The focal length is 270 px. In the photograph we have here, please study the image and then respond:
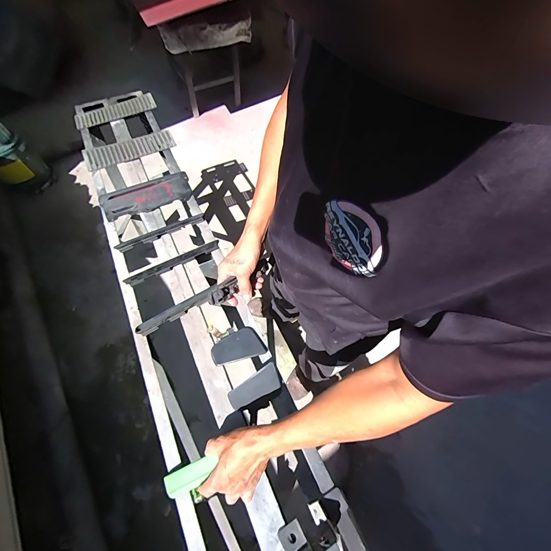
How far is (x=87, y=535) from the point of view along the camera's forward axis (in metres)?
1.082

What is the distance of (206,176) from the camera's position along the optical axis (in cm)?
195.9

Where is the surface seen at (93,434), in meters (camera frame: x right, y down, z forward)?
(-0.854, 0.745, 1.282)

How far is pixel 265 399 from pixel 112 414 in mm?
1148

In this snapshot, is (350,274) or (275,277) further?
(275,277)

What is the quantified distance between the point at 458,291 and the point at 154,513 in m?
1.512

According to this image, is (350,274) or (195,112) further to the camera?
(195,112)

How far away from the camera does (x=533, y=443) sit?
3.971ft

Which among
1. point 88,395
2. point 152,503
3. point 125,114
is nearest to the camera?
point 125,114

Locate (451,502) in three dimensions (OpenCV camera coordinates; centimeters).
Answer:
(76.4, 98.4, 118.1)

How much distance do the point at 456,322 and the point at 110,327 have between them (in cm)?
165.6

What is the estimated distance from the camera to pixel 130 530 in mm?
1124

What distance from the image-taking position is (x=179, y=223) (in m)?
0.779

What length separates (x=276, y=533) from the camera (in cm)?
45.9

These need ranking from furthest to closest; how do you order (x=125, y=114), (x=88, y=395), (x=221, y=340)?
(x=88, y=395) → (x=125, y=114) → (x=221, y=340)

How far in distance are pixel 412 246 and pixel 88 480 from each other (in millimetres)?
1624

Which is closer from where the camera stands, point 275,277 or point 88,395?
point 275,277

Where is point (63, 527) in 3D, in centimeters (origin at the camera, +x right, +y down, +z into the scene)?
(-82.0, 97.7, 105.8)

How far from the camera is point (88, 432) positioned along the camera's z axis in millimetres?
1290

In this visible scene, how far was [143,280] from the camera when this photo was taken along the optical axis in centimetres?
70.3

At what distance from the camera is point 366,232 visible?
0.248m

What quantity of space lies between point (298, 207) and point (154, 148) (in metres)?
0.821

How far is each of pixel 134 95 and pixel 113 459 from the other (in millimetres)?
1544
